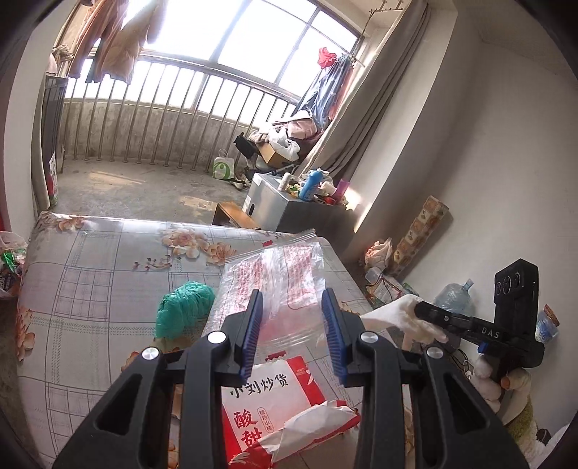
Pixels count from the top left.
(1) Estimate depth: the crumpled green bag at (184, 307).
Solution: 0.8 feet.
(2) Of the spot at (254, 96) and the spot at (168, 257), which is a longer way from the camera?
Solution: The spot at (254, 96).
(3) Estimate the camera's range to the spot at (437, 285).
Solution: 4.8 feet.
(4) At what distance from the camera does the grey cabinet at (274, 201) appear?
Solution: 3.7 feet.
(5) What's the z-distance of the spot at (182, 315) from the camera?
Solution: 0.8 feet.
